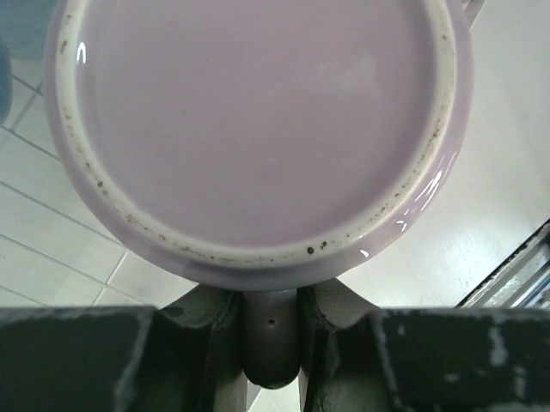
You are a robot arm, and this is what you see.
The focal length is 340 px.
(1) How big is the depth gap between pixel (369, 289) and pixel (163, 121)?
1. 241 millimetres 2. 470 millimetres
Solution: 1
(2) Where along the depth axis is pixel (170, 30), counting from the camera?
1. 74 millimetres 2. 38 millimetres 3. 20 millimetres
Solution: 1
(3) depth of pixel (326, 168)
1. 104 millimetres 2. 73 millimetres
Solution: 2
(4) What's the depth to pixel (82, 137)?
1. 40 millimetres 2. 74 millimetres
Solution: 2
(5) Check: pixel (226, 36) nearer than 30 millimetres to camera?
1. Yes 2. No
Solution: 2
